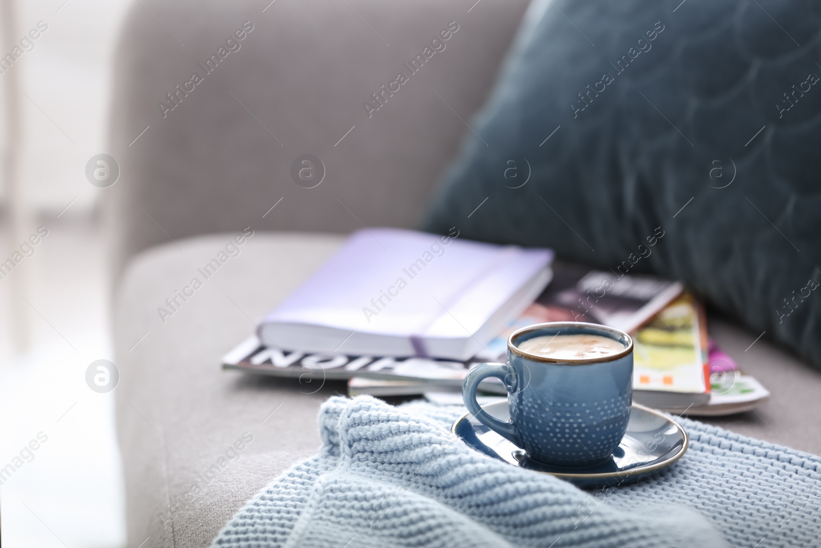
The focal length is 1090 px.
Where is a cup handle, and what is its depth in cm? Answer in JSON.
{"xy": [478, 410], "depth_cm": 67.7}
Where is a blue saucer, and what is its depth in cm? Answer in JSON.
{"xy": [617, 470], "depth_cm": 64.6}
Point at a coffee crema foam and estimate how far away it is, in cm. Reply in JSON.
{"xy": [571, 346], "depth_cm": 67.0}
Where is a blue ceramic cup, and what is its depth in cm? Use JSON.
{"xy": [561, 397], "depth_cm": 63.9}
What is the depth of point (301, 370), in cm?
82.9
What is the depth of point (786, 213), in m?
0.838
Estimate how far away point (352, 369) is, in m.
0.821
